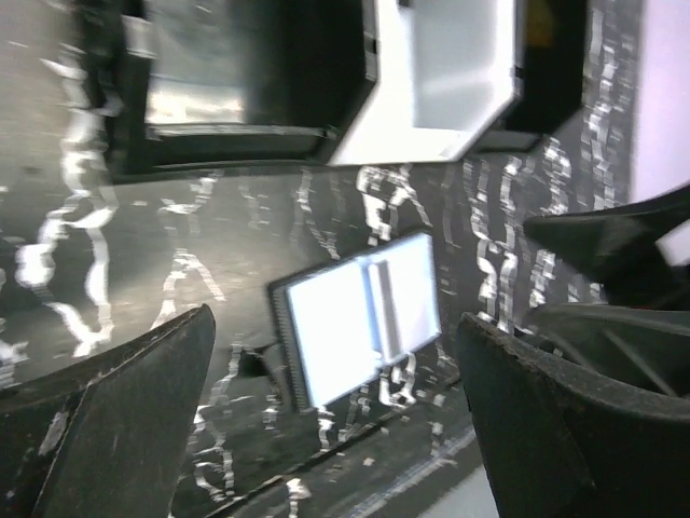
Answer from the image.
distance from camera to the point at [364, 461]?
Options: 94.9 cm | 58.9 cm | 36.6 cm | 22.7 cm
36.6 cm
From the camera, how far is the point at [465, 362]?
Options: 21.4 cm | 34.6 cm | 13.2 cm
13.2 cm
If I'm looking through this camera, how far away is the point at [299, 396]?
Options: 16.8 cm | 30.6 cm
30.6 cm
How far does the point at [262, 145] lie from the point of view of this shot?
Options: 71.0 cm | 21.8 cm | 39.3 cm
21.8 cm
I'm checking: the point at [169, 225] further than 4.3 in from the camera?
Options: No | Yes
Yes
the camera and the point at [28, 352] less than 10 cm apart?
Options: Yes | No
No
